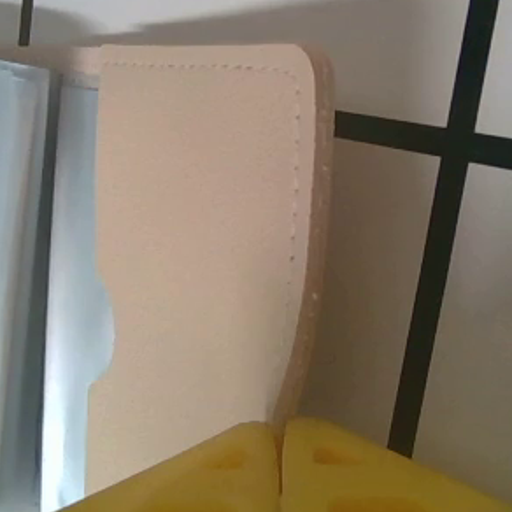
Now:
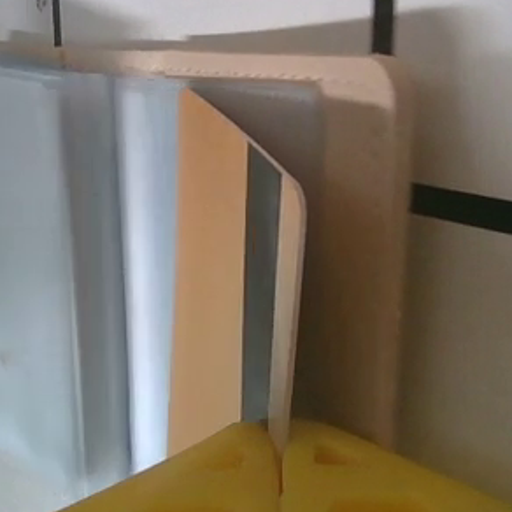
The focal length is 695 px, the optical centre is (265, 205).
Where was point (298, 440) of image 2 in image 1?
on the gripper
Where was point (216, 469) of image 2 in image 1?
on the gripper
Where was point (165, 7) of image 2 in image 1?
out of view
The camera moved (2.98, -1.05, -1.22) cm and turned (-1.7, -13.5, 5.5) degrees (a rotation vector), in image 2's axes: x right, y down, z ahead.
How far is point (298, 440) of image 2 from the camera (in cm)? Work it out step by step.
In image 1: it moves with the camera, so can't triangulate
Estimated depth ~ 8.3 cm
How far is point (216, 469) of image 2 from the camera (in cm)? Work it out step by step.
In image 1: it moves with the camera, so can't triangulate
Estimated depth ~ 7.7 cm
